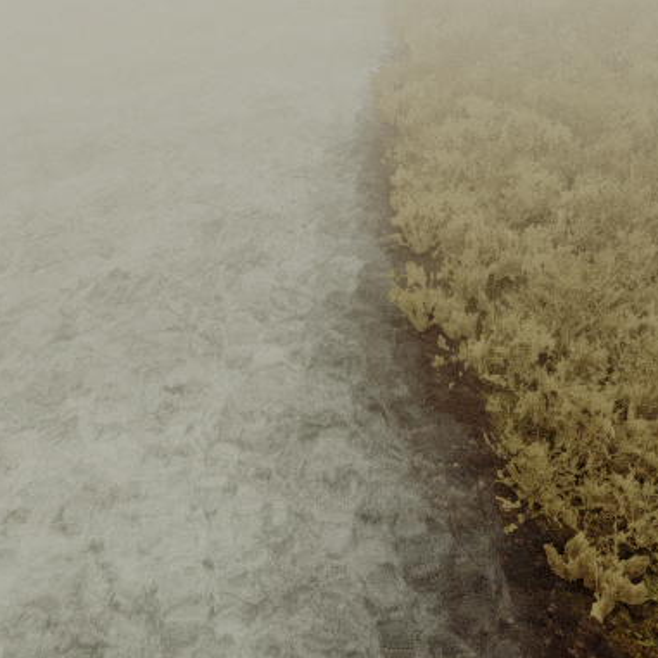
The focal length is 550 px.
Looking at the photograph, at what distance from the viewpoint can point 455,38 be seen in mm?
10990

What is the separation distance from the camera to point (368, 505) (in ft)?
12.7

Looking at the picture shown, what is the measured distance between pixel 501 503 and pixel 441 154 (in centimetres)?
466

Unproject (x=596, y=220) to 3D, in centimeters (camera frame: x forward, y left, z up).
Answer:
(643, -288, 118)

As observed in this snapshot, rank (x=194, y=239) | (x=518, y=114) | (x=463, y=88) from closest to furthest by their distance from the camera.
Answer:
(x=194, y=239), (x=518, y=114), (x=463, y=88)

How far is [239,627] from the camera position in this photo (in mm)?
3311

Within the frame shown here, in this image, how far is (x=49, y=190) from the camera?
8355mm

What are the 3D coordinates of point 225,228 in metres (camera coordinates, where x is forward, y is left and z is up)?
(7.07, 1.36, 1.29)

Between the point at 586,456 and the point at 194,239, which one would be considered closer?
the point at 586,456

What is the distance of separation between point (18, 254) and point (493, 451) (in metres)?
6.23

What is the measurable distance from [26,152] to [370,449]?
908 cm

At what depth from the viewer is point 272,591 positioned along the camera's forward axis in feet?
11.3

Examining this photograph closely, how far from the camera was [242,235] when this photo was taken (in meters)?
6.92

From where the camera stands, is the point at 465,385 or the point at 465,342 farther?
the point at 465,342

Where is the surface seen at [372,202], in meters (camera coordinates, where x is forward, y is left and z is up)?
(7.23, -0.52, 1.61)

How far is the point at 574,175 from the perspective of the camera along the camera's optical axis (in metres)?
7.31

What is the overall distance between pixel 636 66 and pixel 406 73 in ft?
12.0

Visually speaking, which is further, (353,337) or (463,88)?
(463,88)

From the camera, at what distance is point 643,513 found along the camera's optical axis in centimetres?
338

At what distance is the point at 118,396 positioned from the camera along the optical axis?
4.84 meters

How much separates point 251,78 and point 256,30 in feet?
16.6

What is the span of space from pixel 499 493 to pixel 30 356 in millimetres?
4501

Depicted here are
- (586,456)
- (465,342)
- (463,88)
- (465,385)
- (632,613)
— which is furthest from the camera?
(463,88)
